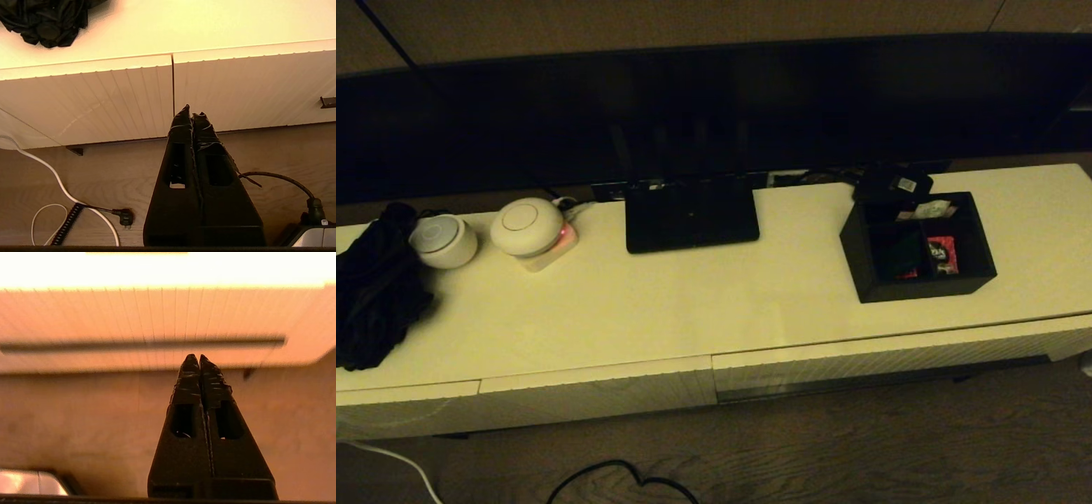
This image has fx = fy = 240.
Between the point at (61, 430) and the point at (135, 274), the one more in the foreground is the point at (135, 274).
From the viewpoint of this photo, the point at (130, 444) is 69 cm away.
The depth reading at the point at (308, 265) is 35 cm.
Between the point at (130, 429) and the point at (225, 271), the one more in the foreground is the point at (225, 271).
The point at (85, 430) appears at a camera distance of 71 cm.
